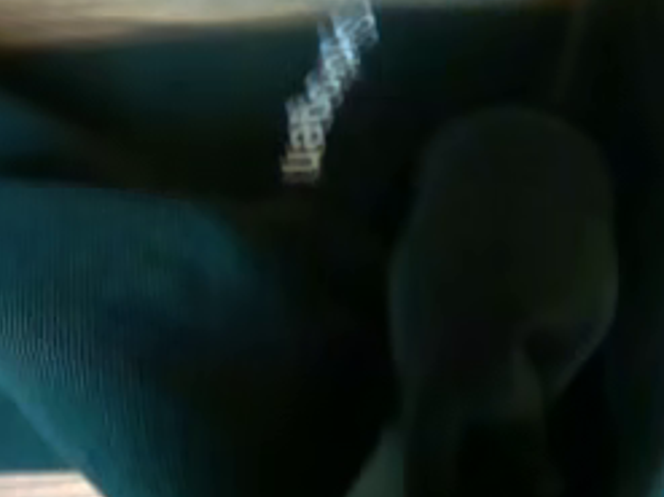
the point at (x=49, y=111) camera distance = 31.1 centimetres.
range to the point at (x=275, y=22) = 27.8 centimetres.
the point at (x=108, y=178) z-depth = 30.0 centimetres.
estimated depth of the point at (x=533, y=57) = 26.0 centimetres.
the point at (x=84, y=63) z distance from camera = 30.1 centimetres.
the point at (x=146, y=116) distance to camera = 30.4 centimetres.
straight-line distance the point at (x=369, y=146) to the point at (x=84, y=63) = 10.1 centimetres.
